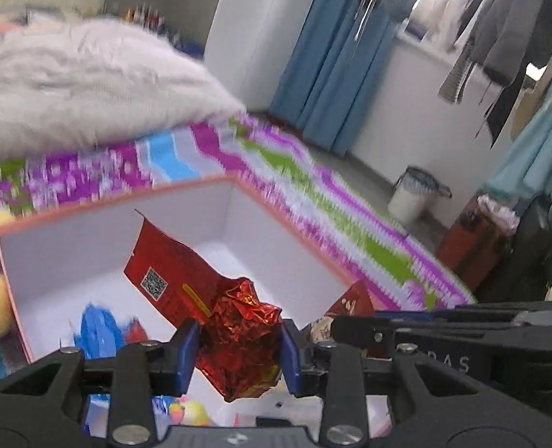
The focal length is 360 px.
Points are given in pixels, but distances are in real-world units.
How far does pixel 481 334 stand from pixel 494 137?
4.319 ft

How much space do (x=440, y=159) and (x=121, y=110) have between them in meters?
1.94

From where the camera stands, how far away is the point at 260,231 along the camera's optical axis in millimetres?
467

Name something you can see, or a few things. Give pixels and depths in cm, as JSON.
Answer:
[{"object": "white bin", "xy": [414, 195], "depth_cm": 198.4}, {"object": "crumpled red foil snack bag", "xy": [191, 288], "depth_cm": 15.6}, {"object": "blue packet", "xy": [96, 331], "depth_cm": 29.1}]

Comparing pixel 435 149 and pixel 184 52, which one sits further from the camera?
pixel 435 149

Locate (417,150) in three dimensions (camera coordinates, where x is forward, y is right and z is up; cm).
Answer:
(214.0, 89.9, 46.6)

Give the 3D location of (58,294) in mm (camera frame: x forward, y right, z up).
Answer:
(369, -257, -82)

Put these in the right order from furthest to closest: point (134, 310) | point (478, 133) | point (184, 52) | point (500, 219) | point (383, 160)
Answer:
point (383, 160), point (478, 133), point (184, 52), point (500, 219), point (134, 310)

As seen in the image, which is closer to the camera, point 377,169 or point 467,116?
point 467,116

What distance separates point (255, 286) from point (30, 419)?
441mm

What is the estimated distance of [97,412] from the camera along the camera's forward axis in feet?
0.76

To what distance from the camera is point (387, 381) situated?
92 millimetres

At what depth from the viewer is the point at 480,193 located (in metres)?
1.78

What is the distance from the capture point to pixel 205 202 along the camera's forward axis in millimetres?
466

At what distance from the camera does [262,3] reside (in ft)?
5.83

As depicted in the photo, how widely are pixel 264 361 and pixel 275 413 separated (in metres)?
0.18

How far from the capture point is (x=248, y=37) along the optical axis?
1.90 meters

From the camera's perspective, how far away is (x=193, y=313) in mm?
153
